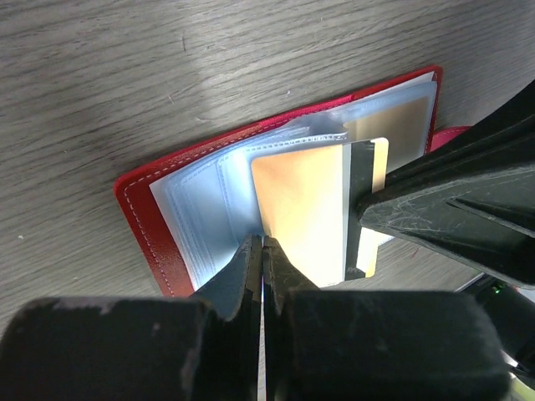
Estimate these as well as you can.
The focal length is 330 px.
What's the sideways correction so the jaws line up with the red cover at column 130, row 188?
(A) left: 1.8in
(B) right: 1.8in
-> A
